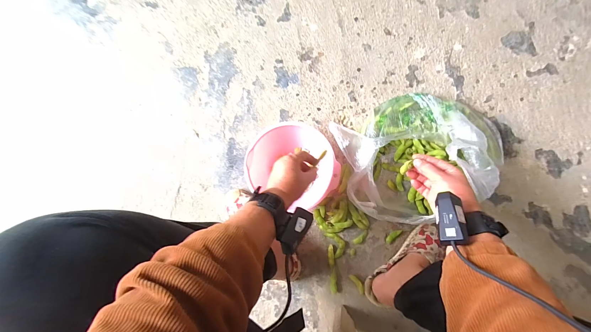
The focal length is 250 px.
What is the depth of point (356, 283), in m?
0.573
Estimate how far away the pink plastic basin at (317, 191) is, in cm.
58.4
